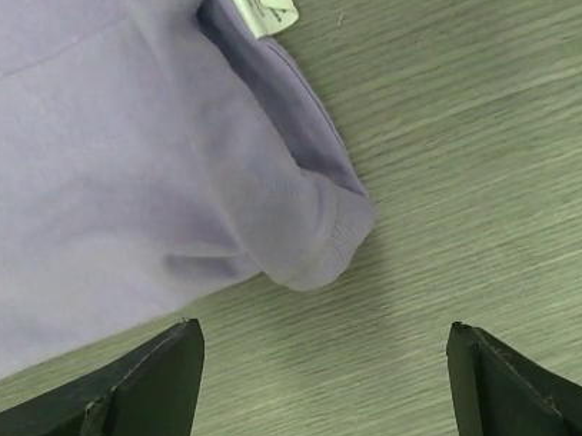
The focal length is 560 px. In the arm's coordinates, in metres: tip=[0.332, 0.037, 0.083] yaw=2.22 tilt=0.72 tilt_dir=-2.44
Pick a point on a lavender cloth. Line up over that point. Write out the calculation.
Lavender cloth: at (100, 156)
Spot straight below the gripper: (337, 291)
Error right in the picture ≈ -0.088 m
Error up in the picture ≈ 0.050 m
Picture right, in the arm's axes = (cos(yaw), sin(yaw)) = (cos(2.22), sin(2.22)) = (-0.605, 0.797)
Picture up, in the arm's axes = (-sin(yaw), cos(yaw)) = (-0.797, -0.605)
Move = error right × picture right + error up × picture up = -0.088 × (-0.605, 0.797) + 0.050 × (-0.797, -0.605) = (0.013, -0.100) m
New position = tip + move = (0.332, 0.037) + (0.013, -0.100) = (0.345, -0.063) m
Distance to move = √(0.013² + (-0.100)²) = 0.101 m
Lined up before moving (within 0.02 m)? 0.101 ≥ 0.02, so no
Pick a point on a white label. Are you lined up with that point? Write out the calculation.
White label: at (263, 20)
Spot straight below the gripper: (337, 291)
Error right in the picture ≈ -0.024 m
Error up in the picture ≈ 0.094 m
Picture right, in the arm's axes = (cos(yaw), sin(yaw)) = (cos(2.22), sin(2.22)) = (-0.605, 0.797)
Picture up, in the arm's axes = (-sin(yaw), cos(yaw)) = (-0.797, -0.605)
Move = error right × picture right + error up × picture up = -0.024 × (-0.605, 0.797) + 0.094 × (-0.797, -0.605) = (-0.060, -0.076) m
New position = tip + move = (0.332, 0.037) + (-0.060, -0.076) = (0.272, -0.039) m
Distance to move = √((-0.060)² + (-0.076)²) = 0.097 m
Lined up (within 0.02 m)? 0.097 ≥ 0.02, so no
